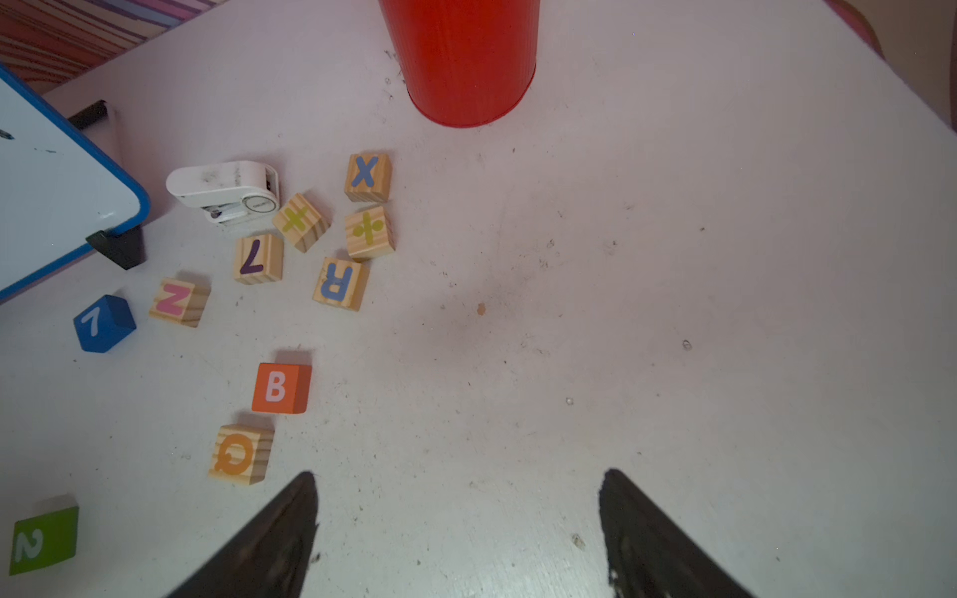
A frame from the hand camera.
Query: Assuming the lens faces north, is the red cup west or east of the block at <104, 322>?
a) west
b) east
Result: b) east
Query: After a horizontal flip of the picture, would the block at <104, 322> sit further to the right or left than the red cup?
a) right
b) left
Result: a) right
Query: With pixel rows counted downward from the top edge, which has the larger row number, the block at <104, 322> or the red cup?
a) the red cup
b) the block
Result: b) the block
